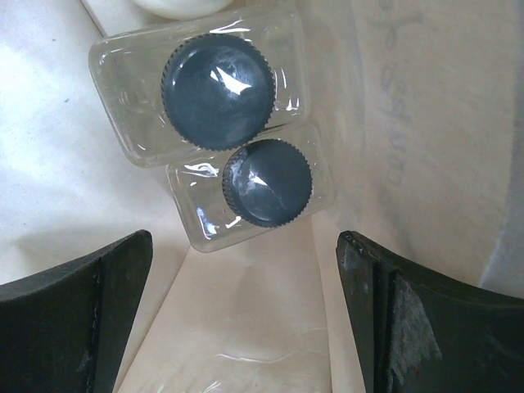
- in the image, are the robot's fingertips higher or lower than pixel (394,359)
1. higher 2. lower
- 1
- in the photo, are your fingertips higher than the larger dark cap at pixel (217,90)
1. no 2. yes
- 1
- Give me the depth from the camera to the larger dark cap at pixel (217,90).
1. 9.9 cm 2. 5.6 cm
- 1
